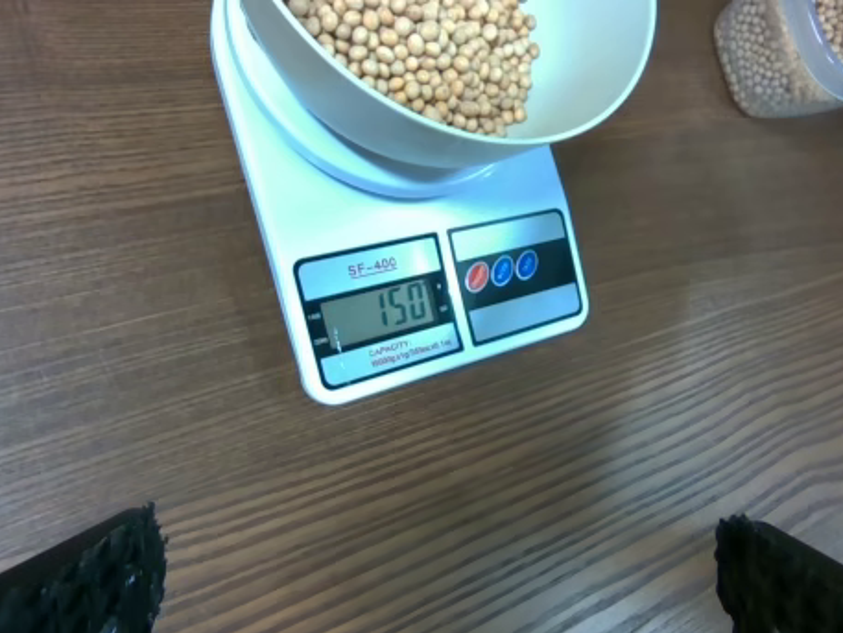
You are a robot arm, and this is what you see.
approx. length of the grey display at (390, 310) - 0.05 m
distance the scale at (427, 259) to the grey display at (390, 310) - 0.03 m
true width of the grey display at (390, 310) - 0.02 m
